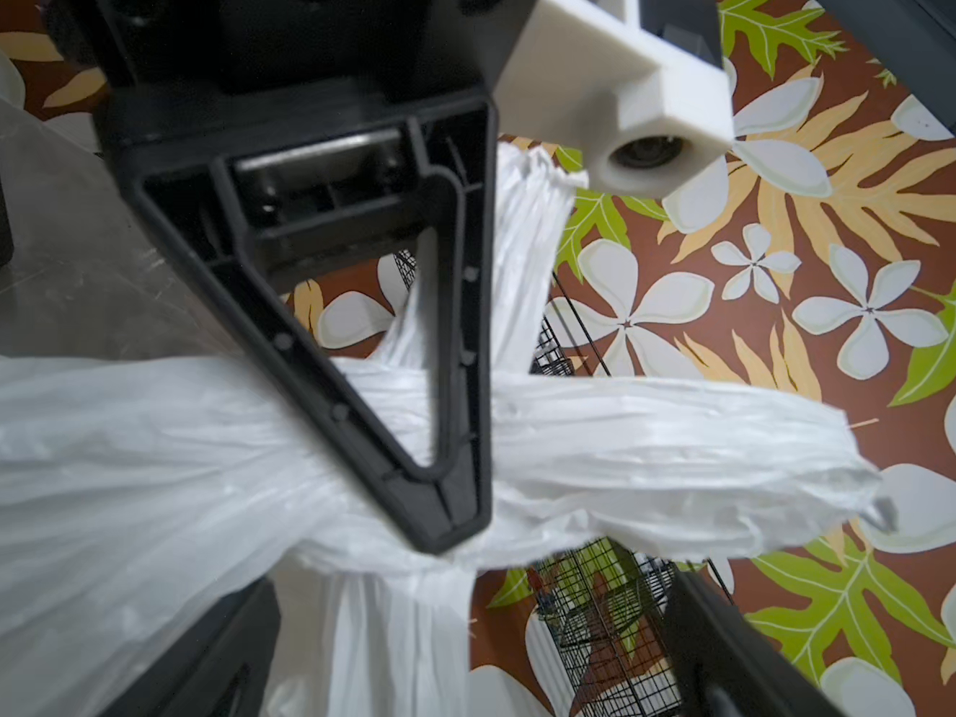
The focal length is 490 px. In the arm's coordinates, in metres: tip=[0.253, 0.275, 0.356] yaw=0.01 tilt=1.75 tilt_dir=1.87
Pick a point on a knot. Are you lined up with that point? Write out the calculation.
Knot: at (350, 550)
Where the gripper would land, going straight down: (472, 598)
Gap right in the picture ≈ -0.023 m
Gap up in the picture ≈ -0.005 m (as if seen from straight overhead; perspective puts the point's pixel above the landing spot)
Picture right, in the arm's axes = (cos(yaw), sin(yaw)) = (cos(0.01), sin(0.01)) = (1.000, 0.010)
Picture up, in the arm's axes = (-sin(yaw), cos(yaw)) = (-0.010, 1.000)
Move = gap right × picture right + gap up × picture up = -0.023 × (1.000, 0.010) + (-0.005) × (-0.010, 1.000) = (-0.023, -0.005) m
Goal = tip + move = (0.253, 0.275) + (-0.023, -0.005) = (0.230, 0.270) m
Length of the move = √((-0.023)² + (-0.005)²) = 0.024 m
Lined up (within 0.02 m)? 0.024 ≥ 0.02, so no
